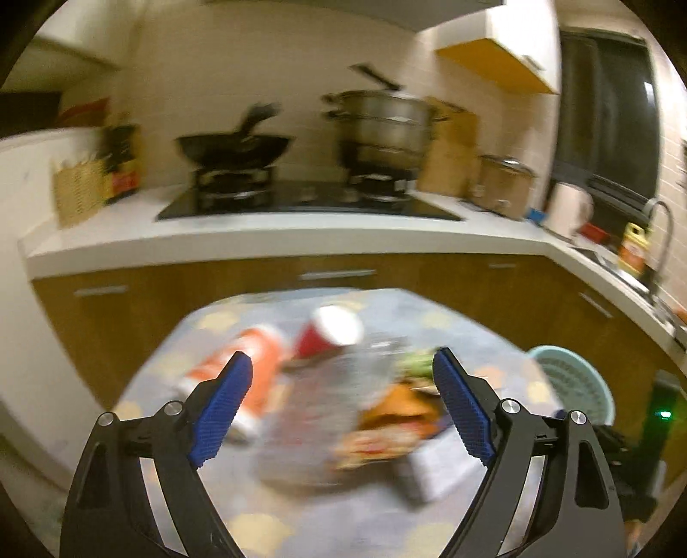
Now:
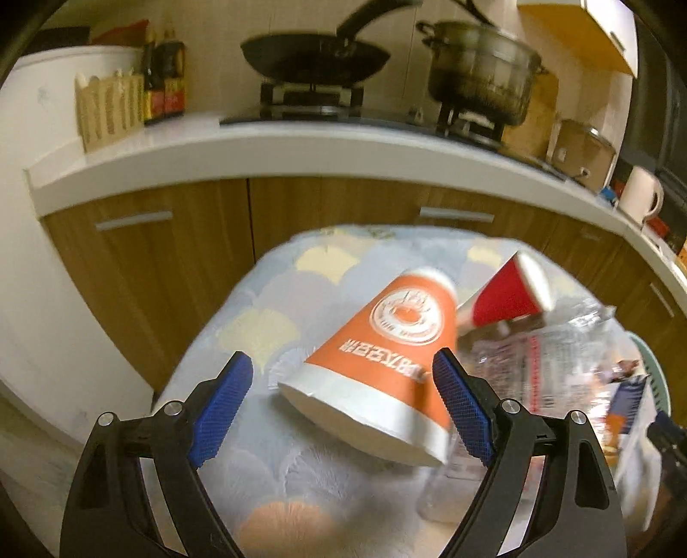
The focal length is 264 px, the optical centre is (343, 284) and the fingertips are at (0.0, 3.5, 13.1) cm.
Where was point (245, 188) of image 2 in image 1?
[176, 268]
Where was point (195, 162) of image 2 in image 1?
[139, 251]
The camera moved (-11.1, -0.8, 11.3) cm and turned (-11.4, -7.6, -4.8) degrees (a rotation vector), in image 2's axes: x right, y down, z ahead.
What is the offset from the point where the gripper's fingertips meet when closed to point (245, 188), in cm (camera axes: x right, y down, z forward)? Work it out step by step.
Match in image 1: (176, 268)
Lens distortion: too large to triangulate
Depth ≈ 28.9 cm
Right of the camera ≈ -11.8 cm
Down from the camera ≈ -11.6 cm
Offset = (right, down, depth) - fingertips = (-11.8, -11.6, 28.9) - (0.0, 3.5, 13.1) = (-11.8, -15.1, 15.8) cm
Between the fingers? no
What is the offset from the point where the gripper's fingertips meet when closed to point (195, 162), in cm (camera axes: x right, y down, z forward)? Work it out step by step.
Match in image 1: (139, 251)
Lens distortion: too large to triangulate
Depth ≈ 24.2 cm
Right of the camera ≈ -16.8 cm
Down from the camera ≈ -13.8 cm
Offset = (right, down, depth) - fingertips = (-16.8, -13.8, 24.2) - (0.0, 3.5, 13.1) = (-16.8, -17.3, 11.1) cm
Between the fingers? no
